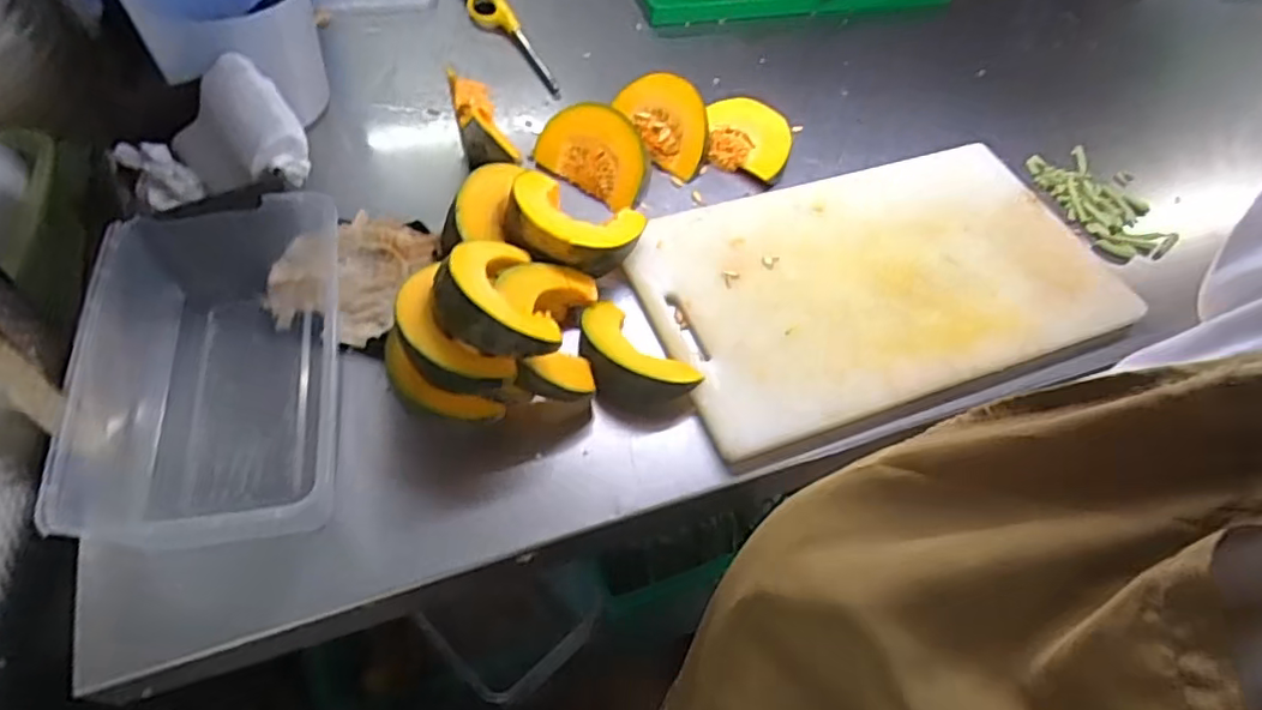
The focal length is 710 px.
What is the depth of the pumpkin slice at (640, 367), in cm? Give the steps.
Edges: (583, 309), (688, 392)
Actual size ≈ 10.6 cm
Apparent size = √((688 - 583)² + (392 - 309)²) = 134 px
Distance from the camera = focal length × actual size / apparent size = 710 × 10.6 / 134 = 56.2 cm
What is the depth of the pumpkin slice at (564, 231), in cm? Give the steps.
Edges: (509, 198), (633, 248)
Actual size ≈ 11.7 cm
Apparent size = √((633 - 509)² + (248 - 198)²) = 134 px
Distance from the camera = focal length × actual size / apparent size = 710 × 11.7 / 134 = 62.0 cm
